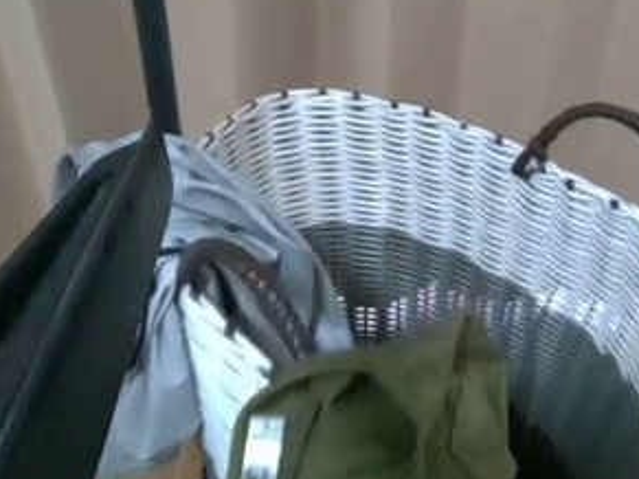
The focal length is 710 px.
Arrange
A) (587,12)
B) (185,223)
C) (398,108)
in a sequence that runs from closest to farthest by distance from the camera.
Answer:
(185,223), (398,108), (587,12)

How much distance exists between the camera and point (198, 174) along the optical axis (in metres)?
0.427

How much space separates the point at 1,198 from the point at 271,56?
396 mm

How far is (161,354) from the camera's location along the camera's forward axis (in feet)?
1.361

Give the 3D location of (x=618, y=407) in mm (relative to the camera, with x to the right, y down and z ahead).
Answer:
(231, 130, 542)

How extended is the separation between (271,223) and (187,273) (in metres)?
0.065

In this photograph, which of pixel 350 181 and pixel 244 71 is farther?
pixel 244 71

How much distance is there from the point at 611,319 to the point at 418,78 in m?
0.434

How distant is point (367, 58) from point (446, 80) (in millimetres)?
107

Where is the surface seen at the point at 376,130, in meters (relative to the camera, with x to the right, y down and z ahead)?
(0.052, -0.096, 0.630)

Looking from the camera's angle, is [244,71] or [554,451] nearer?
[554,451]

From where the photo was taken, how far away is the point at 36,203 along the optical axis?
95.9 centimetres

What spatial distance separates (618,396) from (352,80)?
0.474m

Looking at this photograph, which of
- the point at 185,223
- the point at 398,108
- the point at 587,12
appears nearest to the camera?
the point at 185,223

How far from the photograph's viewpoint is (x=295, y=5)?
78.1 centimetres

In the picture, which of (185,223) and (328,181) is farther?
(328,181)

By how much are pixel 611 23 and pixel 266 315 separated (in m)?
0.596

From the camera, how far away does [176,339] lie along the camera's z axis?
0.408 m

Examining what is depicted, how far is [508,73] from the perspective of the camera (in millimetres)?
853

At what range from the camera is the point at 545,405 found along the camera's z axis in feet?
2.103

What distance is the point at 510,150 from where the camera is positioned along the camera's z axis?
0.537 m

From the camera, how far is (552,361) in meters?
0.607

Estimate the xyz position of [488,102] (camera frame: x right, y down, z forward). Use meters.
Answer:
(0.214, -0.172, 0.879)
